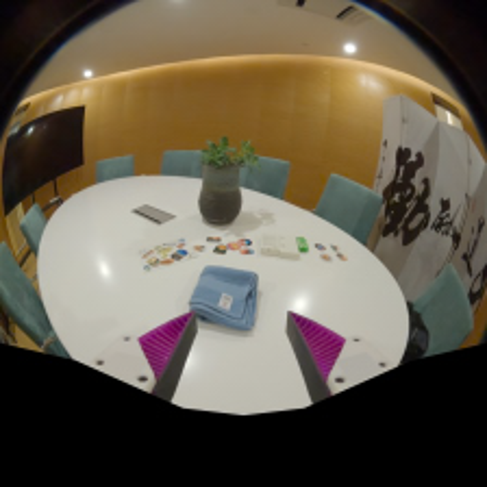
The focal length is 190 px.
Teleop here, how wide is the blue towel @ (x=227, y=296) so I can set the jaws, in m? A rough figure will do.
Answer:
That'd be about 0.17 meters.
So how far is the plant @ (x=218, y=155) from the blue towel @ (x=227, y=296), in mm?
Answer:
524 millimeters
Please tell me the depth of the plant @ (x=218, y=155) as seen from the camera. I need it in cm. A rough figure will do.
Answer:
Close to 68 centimeters.
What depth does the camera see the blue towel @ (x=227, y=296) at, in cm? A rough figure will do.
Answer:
The blue towel @ (x=227, y=296) sits about 48 centimeters away.
